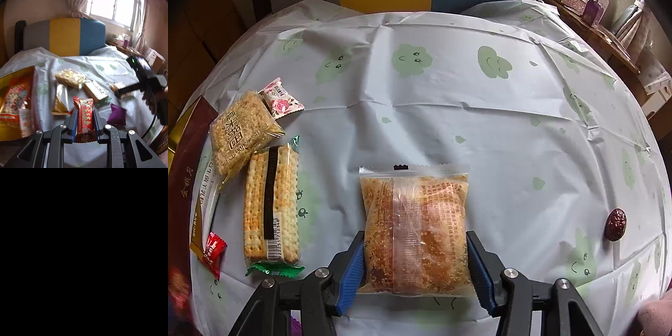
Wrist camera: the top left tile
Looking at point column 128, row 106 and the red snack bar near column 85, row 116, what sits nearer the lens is the red snack bar near column 85, row 116.
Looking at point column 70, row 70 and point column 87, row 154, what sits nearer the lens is point column 87, row 154.
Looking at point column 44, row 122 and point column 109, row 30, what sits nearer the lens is point column 44, row 122.
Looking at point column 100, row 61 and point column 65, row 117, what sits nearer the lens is point column 65, row 117.
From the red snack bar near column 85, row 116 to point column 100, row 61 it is 17.1 inches.
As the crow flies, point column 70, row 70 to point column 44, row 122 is 8.6 inches.
